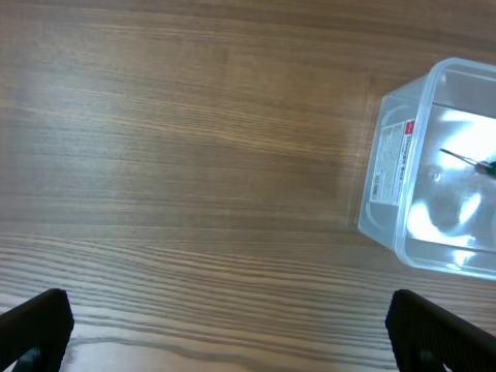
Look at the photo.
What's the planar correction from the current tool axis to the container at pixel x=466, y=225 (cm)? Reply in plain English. Shift 28.5 cm to the right and 14.7 cm down.
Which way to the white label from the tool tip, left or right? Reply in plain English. Right for the white label.
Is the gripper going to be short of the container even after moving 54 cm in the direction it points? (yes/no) no
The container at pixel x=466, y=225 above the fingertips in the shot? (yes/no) Yes.
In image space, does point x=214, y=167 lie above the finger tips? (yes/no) Yes.
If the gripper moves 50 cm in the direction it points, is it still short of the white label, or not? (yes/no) no
